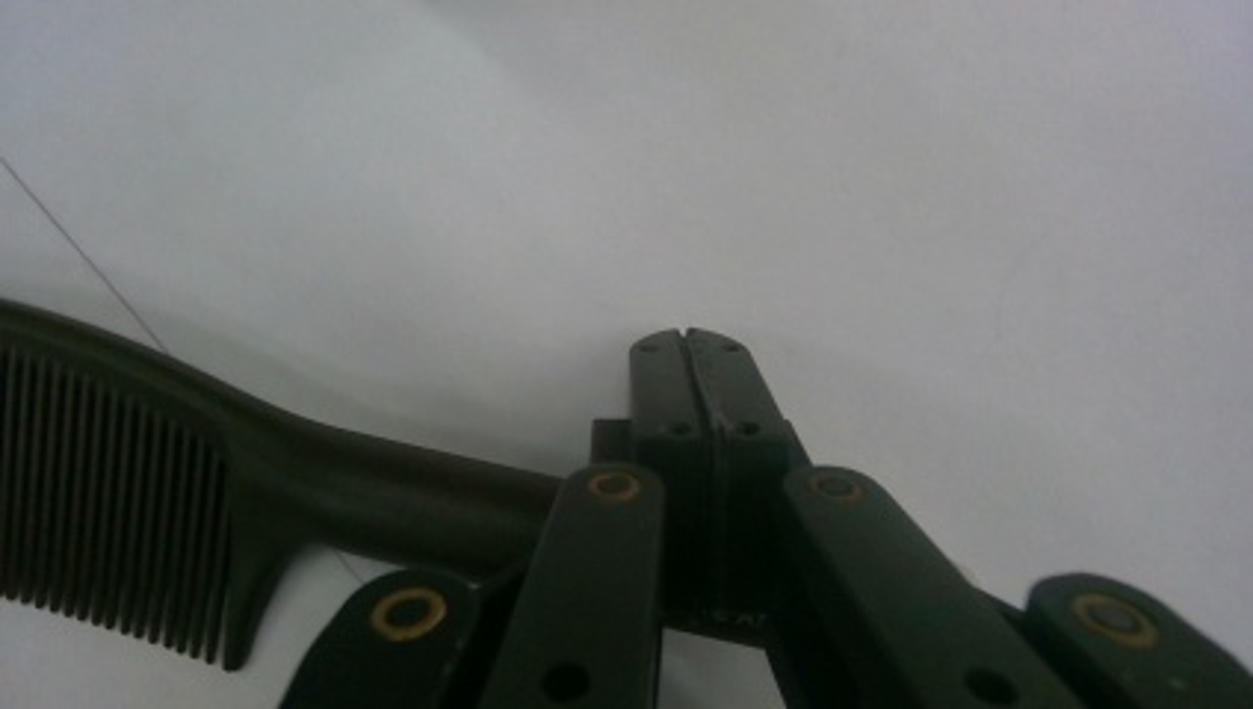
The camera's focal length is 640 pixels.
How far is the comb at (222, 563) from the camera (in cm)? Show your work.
True span ≈ 4.0 cm
Opposite edges: (192, 658), (274, 408)
Span in pixels = √((274 − 192)² + (658 − 408)²) = 263 px
Depth = focal length × true span / span in pixels = 640 × 4.0 / 263 = 9.7 cm
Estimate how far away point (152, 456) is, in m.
0.092
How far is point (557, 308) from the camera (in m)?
0.115
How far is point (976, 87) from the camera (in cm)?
11.7
